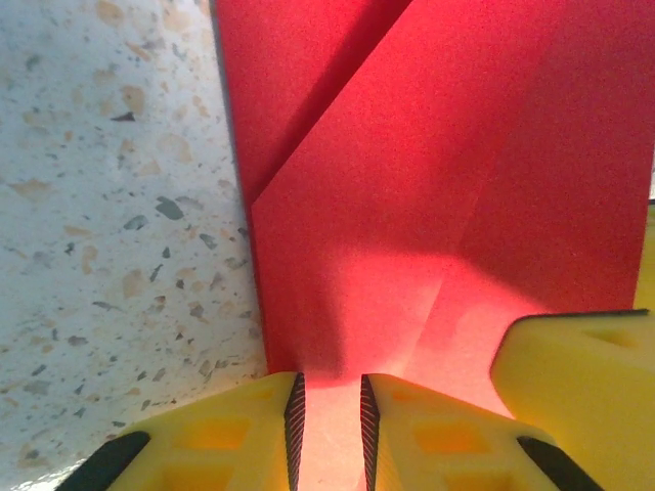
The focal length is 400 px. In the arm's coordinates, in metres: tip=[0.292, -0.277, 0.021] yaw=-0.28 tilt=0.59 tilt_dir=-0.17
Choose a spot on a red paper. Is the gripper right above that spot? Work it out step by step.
Red paper: at (451, 183)
Going straight down, the gripper lands at: (324, 381)
Offset right in the picture ≈ 0.032 m
Offset up in the picture ≈ 0.046 m
Picture right, in the arm's axes = (cos(yaw), sin(yaw)) = (cos(-0.28), sin(-0.28)) = (0.961, -0.276)
Picture up, in the arm's axes = (-sin(yaw), cos(yaw)) = (0.276, 0.961)
Move = offset right × picture right + offset up × picture up = 0.032 × (0.961, -0.276) + 0.046 × (0.276, 0.961) = (0.043, 0.035) m
New position = tip + move = (0.292, -0.277) + (0.043, 0.035) = (0.335, -0.242) m
Distance to move = √(0.043² + 0.035²) = 0.055 m
Lined up (within 0.02 m)? 0.055 ≥ 0.02, so no
